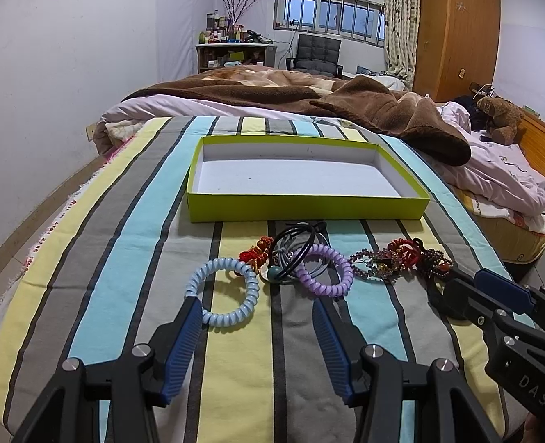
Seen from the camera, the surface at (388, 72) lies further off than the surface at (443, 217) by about 69.2 inches.
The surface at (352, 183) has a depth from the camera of 13.0 inches.
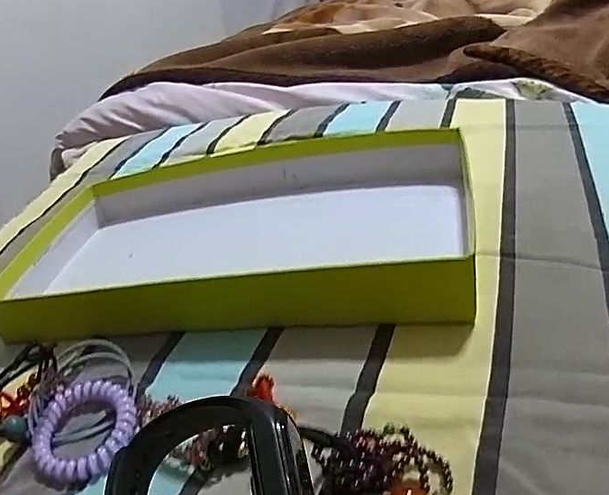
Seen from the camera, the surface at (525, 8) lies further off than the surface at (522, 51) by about 15.6 inches.
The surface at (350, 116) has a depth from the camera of 19.4 inches.
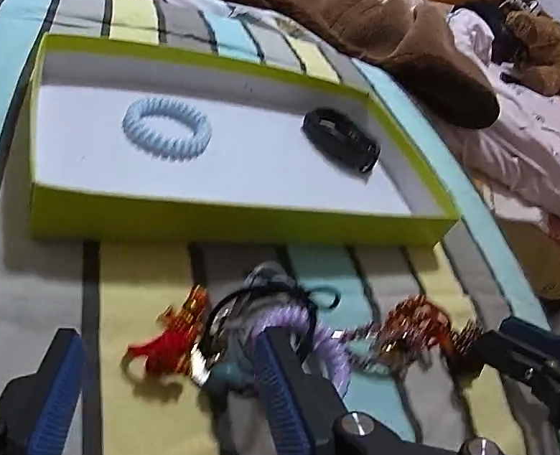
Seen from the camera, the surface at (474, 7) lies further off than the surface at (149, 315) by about 54.5 inches.
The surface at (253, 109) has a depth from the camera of 13.2 inches.
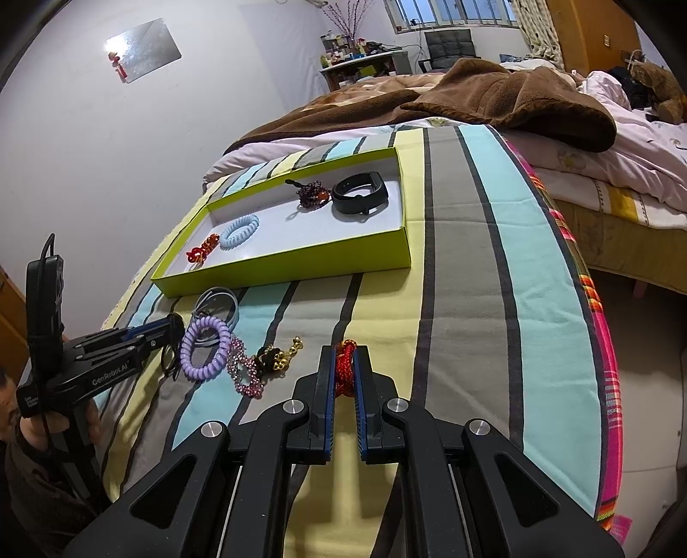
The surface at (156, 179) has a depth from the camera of 41.6 inches.
